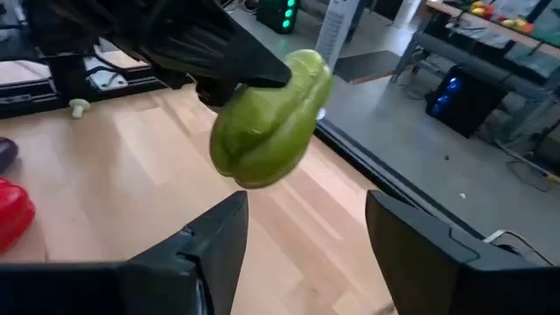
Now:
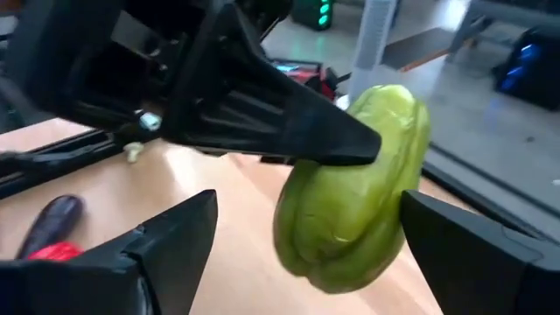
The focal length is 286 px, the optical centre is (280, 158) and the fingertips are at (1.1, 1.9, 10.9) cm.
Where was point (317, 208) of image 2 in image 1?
[242, 112]
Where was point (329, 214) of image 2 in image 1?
[250, 115]
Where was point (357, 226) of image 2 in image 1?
[267, 123]
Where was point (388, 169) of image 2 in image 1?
[293, 94]
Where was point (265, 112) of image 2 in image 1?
[216, 43]
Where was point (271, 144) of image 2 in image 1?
[215, 64]
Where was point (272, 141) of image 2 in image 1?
[217, 62]
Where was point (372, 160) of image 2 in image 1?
[282, 85]
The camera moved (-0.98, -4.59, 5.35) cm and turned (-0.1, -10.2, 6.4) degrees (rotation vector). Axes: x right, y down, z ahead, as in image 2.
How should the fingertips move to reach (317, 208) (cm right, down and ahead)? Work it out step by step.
Same point in image 1: (242, 112)
Lens distortion: small
Corrected for the turn = (242, 112) rotated by (0.1, 10.2, -6.4) degrees = (288, 114)
Disparity in y = 114 − 208 = -94 px
Pixels from centre = 114 − 158 = -44 px
Depth = (focal length × move down − pixels from centre × move ahead) / disparity = (286 × (-4.59) − (-44) × 5.35) / (-94) = (-1312.74 − (-235.4)) / (-94) = -1077.34 / (-94) = 11.5 cm
Right of the camera = (x − centre x) × depth / focal length = (317 − 280) × 11.5 / 286 = 1.5 cm
Down from the camera = (y − centre y) × depth / focal length = (208 − 158) × 11.5 / 286 = 2.0 cm
Offset = (right, down, depth) − fingertips = (1.5, 2.0, 11.5) − (1.1, 1.9, 10.9) = (0.4, 0.1, 0.6) cm
Is that point where the fingertips would close? yes
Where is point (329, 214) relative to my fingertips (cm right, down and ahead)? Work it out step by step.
Same point in image 1: (250, 115)
Lens distortion: small
Corrected for the turn = (250, 115) rotated by (0.1, 10.2, -6.4) degrees = (296, 115)
Disparity in y = 115 − 214 = -99 px
Pixels from centre = 115 − 158 = -43 px
Depth = (focal length × move down − pixels from centre × move ahead) / disparity = (286 × (-4.59) − (-43) × 5.35) / (-99) = (-1312.74 − (-230.05)) / (-99) = -1082.69 / (-99) = 10.9 cm
Right of the camera = (x − centre x) × depth / focal length = (329 − 280) × 10.9 / 286 = 1.9 cm
Down from the camera = (y − centre y) × depth / focal length = (214 − 158) × 10.9 / 286 = 2.1 cm
Offset = (right, down, depth) − fingertips = (1.9, 2.1, 10.9) − (1.1, 1.9, 10.9) = (0.8, 0.2, 0.0) cm
Is that point where the fingertips would close? yes
